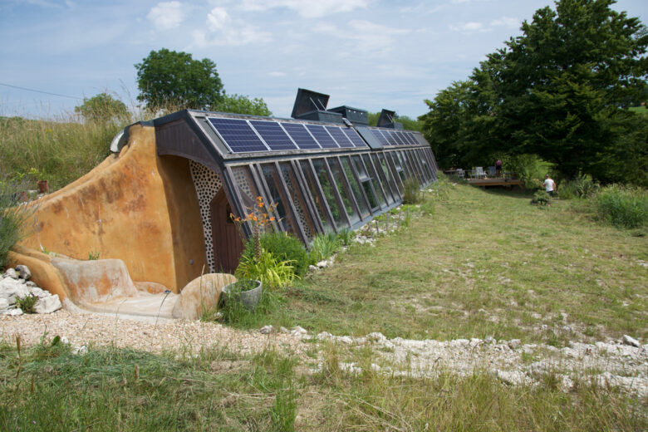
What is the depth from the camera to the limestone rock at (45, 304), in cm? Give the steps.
Edge pixels: (34, 309), (60, 301)
Real size parallel to the image plane ≈ 36.8 cm
Apparent size = √((60 − 34)² + (309 − 301)²) = 27 px
Focal length ≈ 390 px
Depth = focal length × real size ÷ apparent size = 390 × 36.8 ÷ 27 = 531.6 cm
